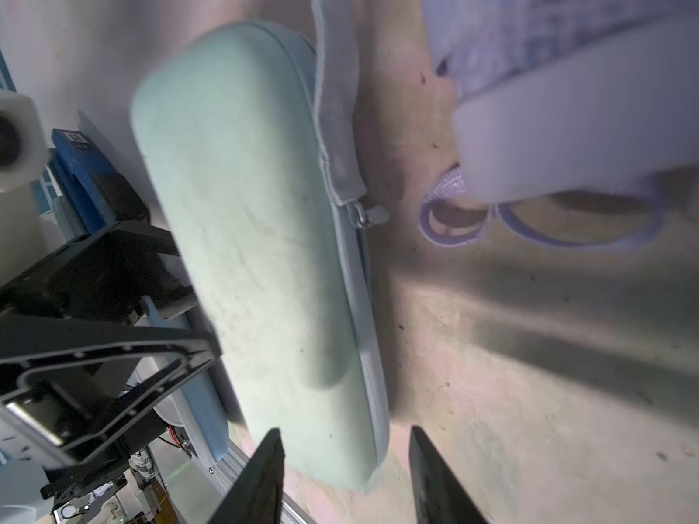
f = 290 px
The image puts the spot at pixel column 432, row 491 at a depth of 2.7 in.
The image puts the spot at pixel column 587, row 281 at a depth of 3.4 in.
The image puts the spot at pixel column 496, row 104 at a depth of 2.6 in.
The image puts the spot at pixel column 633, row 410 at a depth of 3.5 in.
